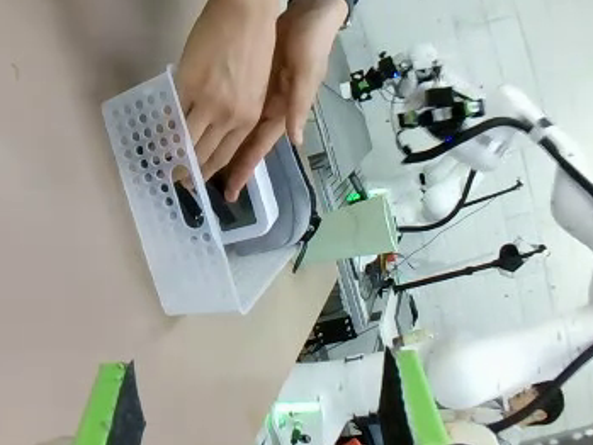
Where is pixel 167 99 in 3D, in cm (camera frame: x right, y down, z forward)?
(-10.0, -9.7, 46.9)

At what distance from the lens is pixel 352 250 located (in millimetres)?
905

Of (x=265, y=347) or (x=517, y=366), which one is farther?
(x=517, y=366)

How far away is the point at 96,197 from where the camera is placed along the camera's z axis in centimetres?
45.9

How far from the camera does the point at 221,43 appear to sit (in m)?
0.45

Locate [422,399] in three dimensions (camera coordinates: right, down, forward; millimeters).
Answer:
(26, 36, 120)

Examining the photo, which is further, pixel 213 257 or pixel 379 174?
pixel 379 174

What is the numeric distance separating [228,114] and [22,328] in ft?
0.75

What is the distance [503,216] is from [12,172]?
2969mm

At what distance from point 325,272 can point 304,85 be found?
22.94 inches

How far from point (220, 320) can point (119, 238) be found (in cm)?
18.7

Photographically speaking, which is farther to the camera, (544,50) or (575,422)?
(575,422)

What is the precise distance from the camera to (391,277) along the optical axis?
2.61 metres

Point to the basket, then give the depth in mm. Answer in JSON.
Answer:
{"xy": [153, 163], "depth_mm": 488}

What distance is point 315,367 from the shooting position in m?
1.09

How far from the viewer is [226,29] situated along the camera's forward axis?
0.45 meters

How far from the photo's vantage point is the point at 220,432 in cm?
57.0

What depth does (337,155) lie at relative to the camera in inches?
83.25
